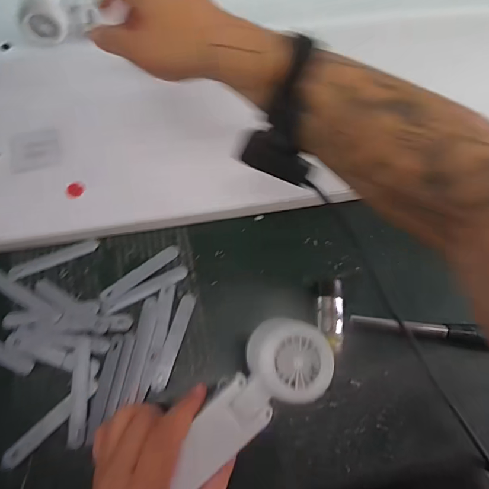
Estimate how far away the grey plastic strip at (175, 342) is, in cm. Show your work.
Opposite edges: (190, 293), (155, 392)
True size ≈ 10.5 cm
Size in pixels = √((190 − 155)² + (392 − 293)²) = 105 px
Focal length ≈ 370 px
Depth = focal length × true size / size in pixels = 370 × 10.5 / 105 = 37.0 cm
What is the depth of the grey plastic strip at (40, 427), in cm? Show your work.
Opposite edges: (0, 467), (71, 403)
True size ≈ 8.9 cm
Size in pixels = √((71 − 0)² + (467 − 403)²) = 96 px
Depth = focal length × true size / size in pixels = 370 × 8.9 / 96 = 34.3 cm
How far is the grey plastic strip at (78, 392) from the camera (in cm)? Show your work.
Opposite edges: (84, 336), (75, 448)
True size ≈ 10.7 cm
Size in pixels = √((84 − 75)² + (448 − 336)²) = 112 px
Depth = focal length × true size / size in pixels = 370 × 10.7 / 112 = 35.3 cm
